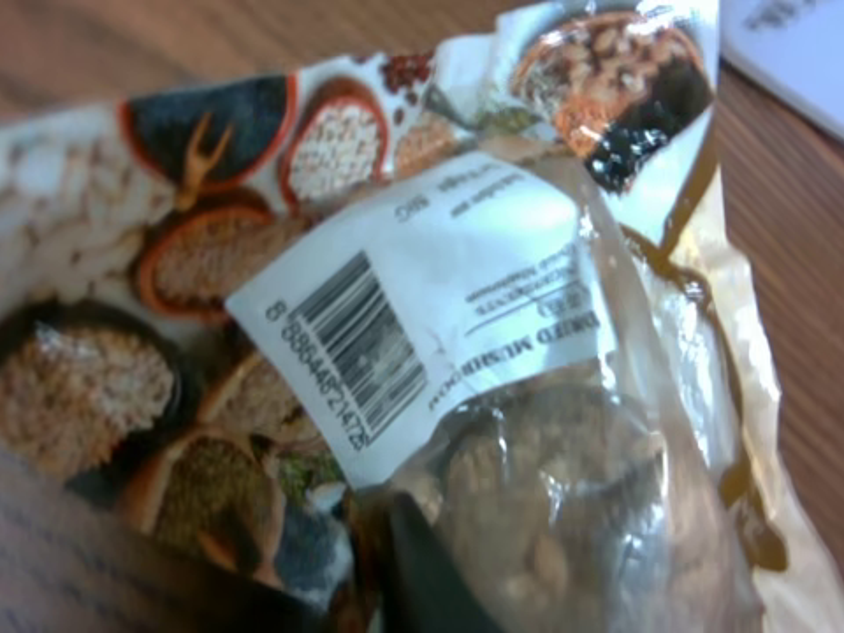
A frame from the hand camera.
lens-to-snack bag at (71, 238) distance: 10 centimeters
